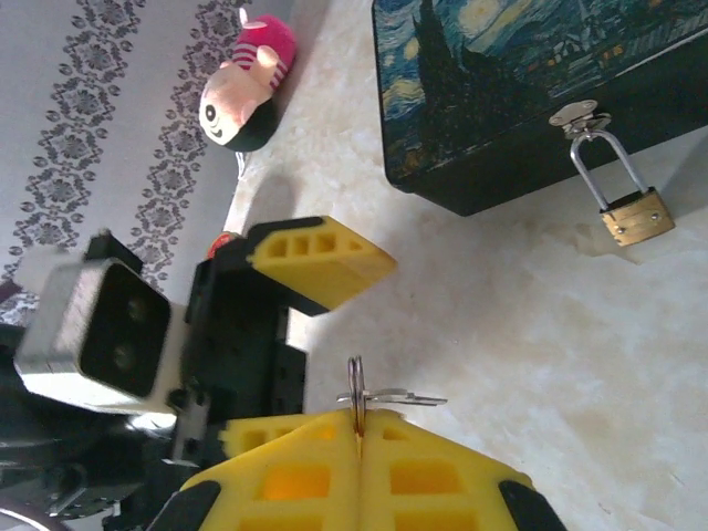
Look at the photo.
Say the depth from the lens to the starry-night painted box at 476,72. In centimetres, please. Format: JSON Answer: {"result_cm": 26.1}
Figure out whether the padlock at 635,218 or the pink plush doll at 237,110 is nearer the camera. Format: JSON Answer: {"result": "padlock"}
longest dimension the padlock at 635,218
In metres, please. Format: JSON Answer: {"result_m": 0.073}
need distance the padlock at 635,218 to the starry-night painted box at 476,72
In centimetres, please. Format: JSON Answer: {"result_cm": 12.5}
